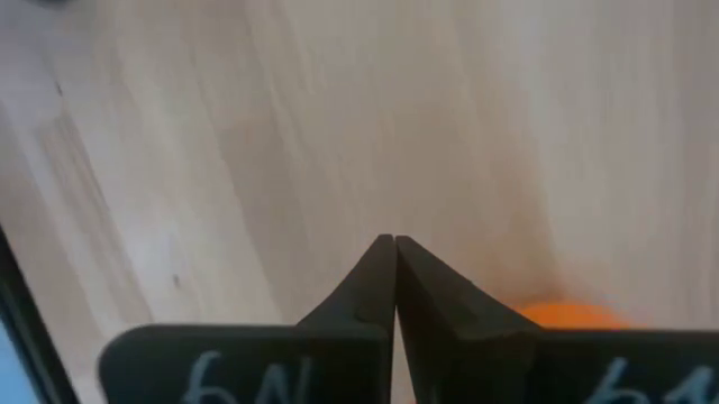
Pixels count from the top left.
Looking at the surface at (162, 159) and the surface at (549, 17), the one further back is the surface at (162, 159).
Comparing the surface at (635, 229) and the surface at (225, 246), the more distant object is the surface at (225, 246).
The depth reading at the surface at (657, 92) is 0.133 meters.
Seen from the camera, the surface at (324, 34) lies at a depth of 0.147 meters.
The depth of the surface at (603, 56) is 0.134 meters.
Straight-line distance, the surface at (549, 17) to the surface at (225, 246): 0.194 meters.
